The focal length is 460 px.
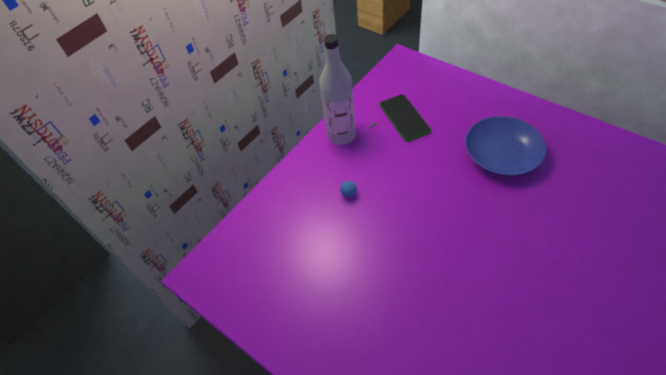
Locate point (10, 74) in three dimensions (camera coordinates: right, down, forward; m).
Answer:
(-0.573, -0.200, 0.822)

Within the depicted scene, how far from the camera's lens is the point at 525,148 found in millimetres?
1140

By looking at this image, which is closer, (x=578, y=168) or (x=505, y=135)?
(x=578, y=168)

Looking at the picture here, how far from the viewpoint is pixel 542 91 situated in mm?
1424

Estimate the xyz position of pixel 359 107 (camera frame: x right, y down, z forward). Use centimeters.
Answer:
(7.3, -22.1, 128.4)

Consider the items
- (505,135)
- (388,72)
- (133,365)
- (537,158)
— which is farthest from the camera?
(133,365)

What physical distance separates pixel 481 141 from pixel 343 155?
34.9cm

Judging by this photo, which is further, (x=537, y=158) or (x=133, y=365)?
(x=133, y=365)

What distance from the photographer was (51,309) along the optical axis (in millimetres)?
1788

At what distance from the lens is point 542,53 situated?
4.378ft

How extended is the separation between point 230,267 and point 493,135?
721 mm

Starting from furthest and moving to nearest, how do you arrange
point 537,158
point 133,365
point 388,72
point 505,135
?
1. point 133,365
2. point 388,72
3. point 505,135
4. point 537,158

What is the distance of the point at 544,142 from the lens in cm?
110.8

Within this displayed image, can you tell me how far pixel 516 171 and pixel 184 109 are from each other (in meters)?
0.837

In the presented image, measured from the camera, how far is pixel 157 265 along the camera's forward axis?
1.383 metres

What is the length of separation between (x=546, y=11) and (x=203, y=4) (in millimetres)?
891

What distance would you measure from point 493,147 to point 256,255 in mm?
635

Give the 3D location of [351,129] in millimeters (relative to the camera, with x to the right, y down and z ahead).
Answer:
(48, -147, 1184)

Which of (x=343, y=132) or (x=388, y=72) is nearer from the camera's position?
(x=343, y=132)

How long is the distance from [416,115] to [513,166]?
0.919 feet

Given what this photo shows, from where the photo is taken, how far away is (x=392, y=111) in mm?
1251

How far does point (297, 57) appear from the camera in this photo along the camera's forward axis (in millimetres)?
1477

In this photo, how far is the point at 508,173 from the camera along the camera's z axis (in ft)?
3.549
